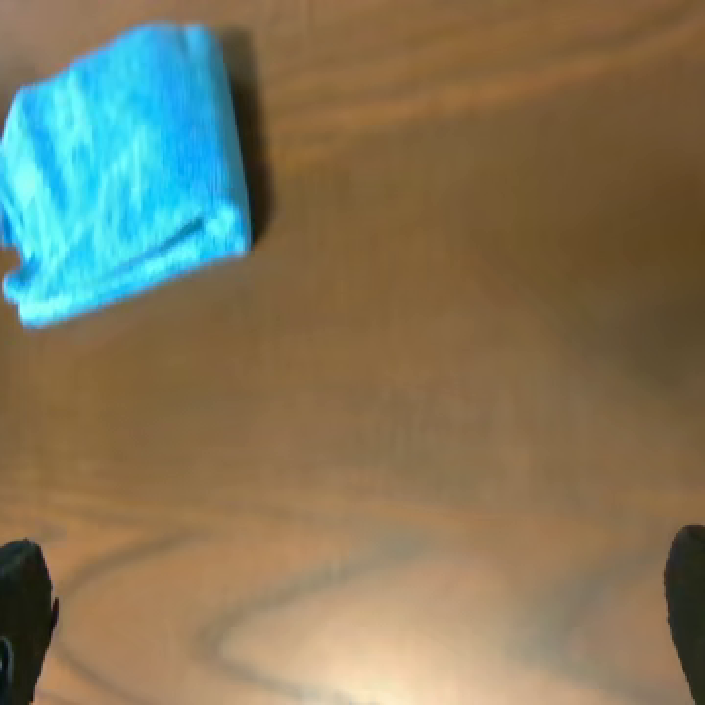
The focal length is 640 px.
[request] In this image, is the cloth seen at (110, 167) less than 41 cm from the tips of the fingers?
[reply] Yes.
